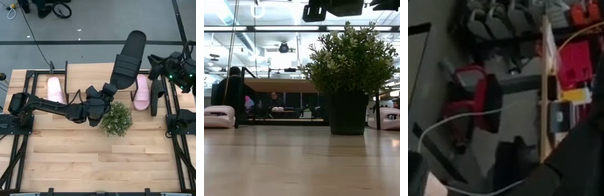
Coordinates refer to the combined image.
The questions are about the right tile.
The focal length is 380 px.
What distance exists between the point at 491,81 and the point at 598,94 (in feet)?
8.585

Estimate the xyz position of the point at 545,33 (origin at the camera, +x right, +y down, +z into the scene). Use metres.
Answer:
(0.264, -0.426, 2.526)

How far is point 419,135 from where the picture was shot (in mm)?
2378

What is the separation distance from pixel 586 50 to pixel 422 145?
4.163ft

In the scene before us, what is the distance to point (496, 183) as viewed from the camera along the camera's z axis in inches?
93.85

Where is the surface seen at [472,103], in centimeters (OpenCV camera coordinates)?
(-20.2, 3.1, 257.4)

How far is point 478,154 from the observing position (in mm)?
2894

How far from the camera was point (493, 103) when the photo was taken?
2635 millimetres

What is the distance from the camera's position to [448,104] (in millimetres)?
2688

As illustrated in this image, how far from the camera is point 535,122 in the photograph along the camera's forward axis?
2745 mm

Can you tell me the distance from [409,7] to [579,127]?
2.568m

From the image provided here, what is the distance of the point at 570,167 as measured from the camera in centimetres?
7.3

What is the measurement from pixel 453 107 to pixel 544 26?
80.1 cm

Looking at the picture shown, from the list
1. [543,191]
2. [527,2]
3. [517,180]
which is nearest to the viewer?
[543,191]

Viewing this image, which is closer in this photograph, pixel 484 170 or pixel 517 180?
pixel 517 180

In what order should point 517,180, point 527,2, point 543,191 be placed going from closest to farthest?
point 543,191
point 517,180
point 527,2

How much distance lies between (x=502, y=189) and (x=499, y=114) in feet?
1.838

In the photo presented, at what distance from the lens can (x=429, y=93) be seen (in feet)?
8.421

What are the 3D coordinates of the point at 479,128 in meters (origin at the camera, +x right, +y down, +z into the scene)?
(-0.161, 0.196, 2.653)

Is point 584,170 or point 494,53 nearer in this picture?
point 584,170

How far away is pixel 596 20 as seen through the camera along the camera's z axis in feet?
8.845

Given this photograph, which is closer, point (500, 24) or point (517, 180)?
point (517, 180)

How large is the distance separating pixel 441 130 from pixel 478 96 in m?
0.314
